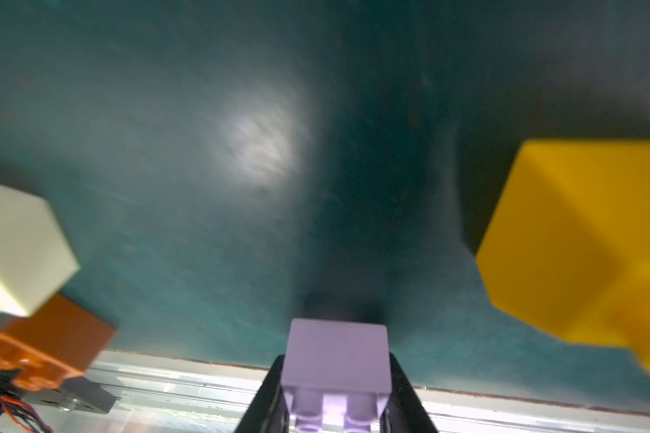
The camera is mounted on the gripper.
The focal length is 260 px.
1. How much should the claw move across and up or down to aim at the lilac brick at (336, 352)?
Move 2 mm to the right and 20 mm up to align with the lilac brick at (336, 352).
